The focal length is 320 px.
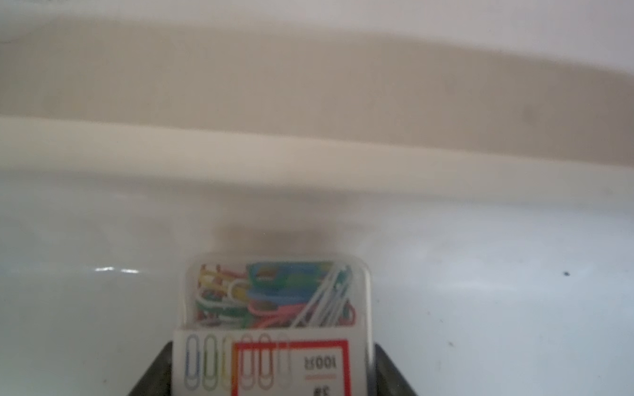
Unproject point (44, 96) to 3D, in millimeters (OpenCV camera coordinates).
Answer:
(-100, -35, 102)

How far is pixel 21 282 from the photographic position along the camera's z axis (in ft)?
0.31

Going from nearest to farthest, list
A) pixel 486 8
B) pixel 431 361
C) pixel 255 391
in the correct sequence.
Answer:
pixel 255 391 < pixel 431 361 < pixel 486 8

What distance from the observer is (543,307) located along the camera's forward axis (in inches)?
4.97

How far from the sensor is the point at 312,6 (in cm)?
13.0

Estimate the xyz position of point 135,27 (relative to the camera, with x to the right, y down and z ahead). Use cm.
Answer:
(-7.1, -6.3, 11.2)

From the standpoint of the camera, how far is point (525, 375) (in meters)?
0.12

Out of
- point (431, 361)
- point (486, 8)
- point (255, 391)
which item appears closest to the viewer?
point (255, 391)

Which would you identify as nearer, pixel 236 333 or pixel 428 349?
pixel 236 333

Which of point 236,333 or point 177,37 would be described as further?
point 177,37

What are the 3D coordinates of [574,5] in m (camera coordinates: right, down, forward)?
(0.116, -0.083, 0.158)

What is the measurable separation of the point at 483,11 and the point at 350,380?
0.15m

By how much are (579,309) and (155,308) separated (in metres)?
0.15

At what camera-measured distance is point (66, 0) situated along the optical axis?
107 mm

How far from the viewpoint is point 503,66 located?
0.477ft

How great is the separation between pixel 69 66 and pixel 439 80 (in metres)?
0.15

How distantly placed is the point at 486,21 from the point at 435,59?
3.2 centimetres

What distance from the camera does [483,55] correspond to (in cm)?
14.4

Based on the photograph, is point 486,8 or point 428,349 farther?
point 486,8

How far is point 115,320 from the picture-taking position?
0.10 m

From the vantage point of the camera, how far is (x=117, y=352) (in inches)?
3.96
